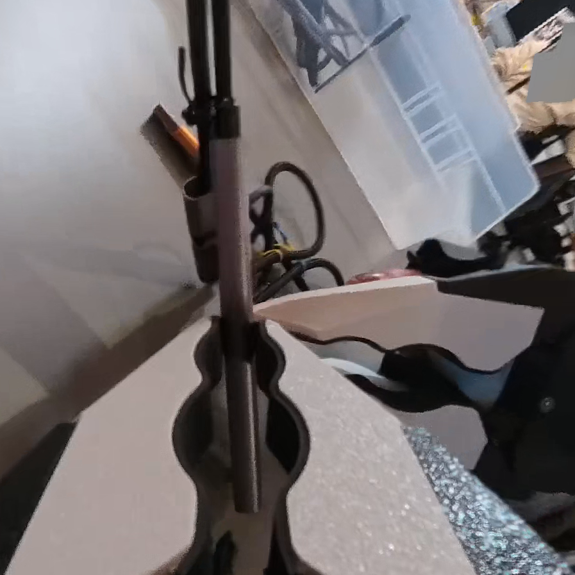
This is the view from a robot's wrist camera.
Calculate the distance from the grey hub at <234, 315> to the spot at <148, 227>. Report lengths in mm. 71
Can you measure the spot at <431, 370> to the spot at <496, 365>? Report lengths in mm. 35
Estimate the camera's range to the spot at <239, 202>. Report lengths in mm. 133
Judge whether the grey hub at <234, 315> lies more than 200 millimeters away from the camera. No.
Depth-wise, which is further back, the spot at <563, 308> or the spot at <416, 149>? spot at <416, 149>
distance from camera to the spot at <496, 365>? Report lengths in mm. 188
How far is the spot at <54, 240> from where the picture was taken? Report lengths in mm. 152
i need the depth for the spot at <148, 227>
Report lengths in mm. 191
